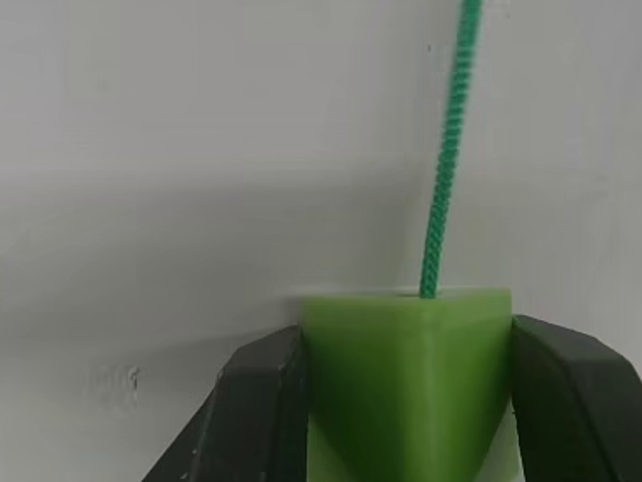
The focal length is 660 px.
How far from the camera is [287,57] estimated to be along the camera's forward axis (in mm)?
98

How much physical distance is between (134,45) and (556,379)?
7.4 cm

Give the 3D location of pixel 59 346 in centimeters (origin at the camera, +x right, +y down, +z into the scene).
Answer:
(-4.1, 1.6, 10.4)

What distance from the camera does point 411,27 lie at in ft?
0.314

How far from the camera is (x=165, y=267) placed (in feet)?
0.334

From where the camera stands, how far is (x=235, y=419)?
68mm

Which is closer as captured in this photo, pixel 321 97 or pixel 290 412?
pixel 290 412

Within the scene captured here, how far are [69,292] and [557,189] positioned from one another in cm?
7.6

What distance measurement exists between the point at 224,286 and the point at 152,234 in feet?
0.044

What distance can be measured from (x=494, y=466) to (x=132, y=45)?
0.079 m

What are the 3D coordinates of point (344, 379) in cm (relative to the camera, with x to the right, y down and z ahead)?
(0.3, 1.9, 8.8)

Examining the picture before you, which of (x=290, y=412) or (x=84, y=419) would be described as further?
(x=84, y=419)

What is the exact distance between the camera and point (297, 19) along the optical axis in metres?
0.097

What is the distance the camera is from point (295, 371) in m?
0.081

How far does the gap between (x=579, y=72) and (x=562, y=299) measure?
0.034 metres

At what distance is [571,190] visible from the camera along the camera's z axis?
99mm

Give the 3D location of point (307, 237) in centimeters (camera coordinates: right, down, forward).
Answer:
(-0.2, 0.0, 10.0)

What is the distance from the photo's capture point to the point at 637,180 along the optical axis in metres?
0.099

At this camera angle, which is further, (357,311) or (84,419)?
(84,419)

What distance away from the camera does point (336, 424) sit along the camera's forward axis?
0.297ft
